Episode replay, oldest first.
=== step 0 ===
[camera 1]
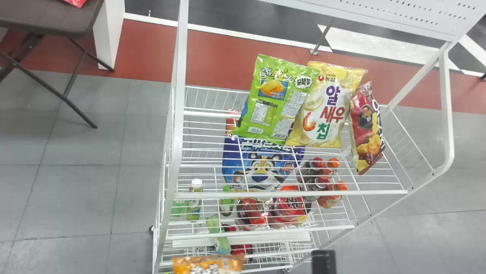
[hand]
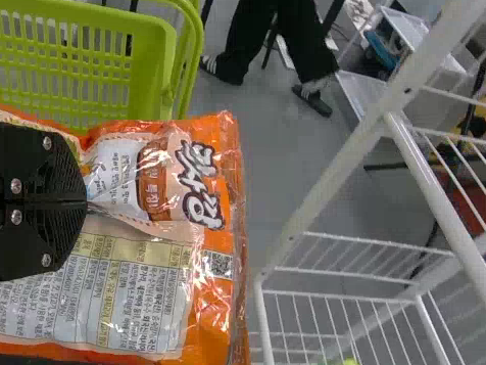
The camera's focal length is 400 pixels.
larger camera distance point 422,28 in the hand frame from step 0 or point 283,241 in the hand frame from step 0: Point 422,28 in the hand frame from step 0.
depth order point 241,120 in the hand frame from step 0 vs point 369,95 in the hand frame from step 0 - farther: Point 369,95 in the hand frame from step 0.
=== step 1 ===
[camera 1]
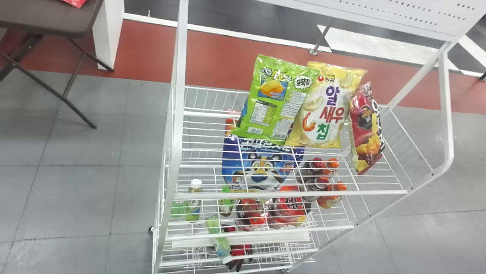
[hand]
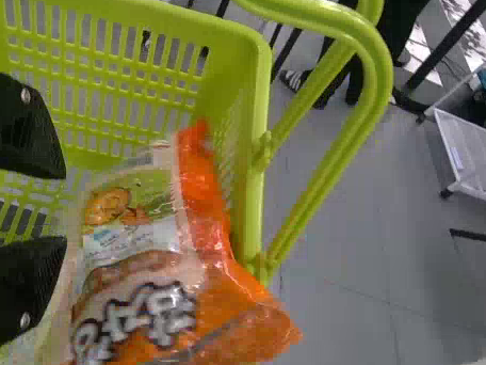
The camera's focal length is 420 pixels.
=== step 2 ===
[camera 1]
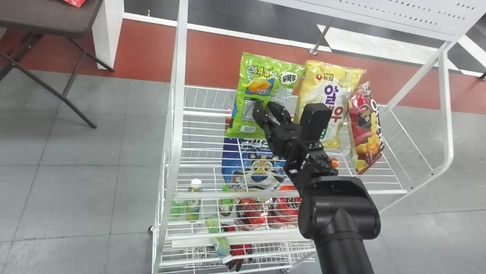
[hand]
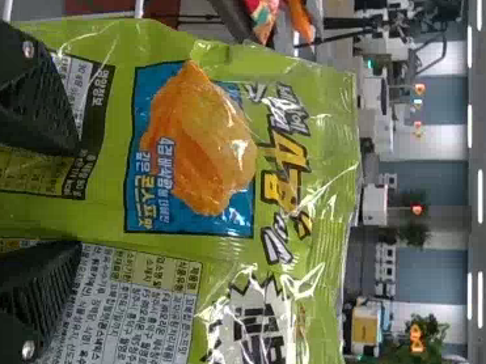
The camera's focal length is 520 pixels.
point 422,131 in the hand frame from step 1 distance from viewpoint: 2.2 m.
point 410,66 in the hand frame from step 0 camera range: 0.3 m.
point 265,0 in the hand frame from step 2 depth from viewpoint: 1.3 m.
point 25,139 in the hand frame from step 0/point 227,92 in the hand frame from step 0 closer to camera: Point 25,139 in the hand frame from step 0.
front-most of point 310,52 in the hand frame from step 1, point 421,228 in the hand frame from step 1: Point 421,228 in the hand frame from step 1.
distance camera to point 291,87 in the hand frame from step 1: 2.0 m.
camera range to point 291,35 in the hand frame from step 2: 1.5 m.
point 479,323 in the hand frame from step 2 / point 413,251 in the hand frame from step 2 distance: 1.3 m.
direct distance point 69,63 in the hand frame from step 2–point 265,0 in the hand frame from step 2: 1.1 m.
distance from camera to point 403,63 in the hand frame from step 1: 2.5 m.
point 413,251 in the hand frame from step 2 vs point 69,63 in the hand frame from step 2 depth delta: 7.4 m.
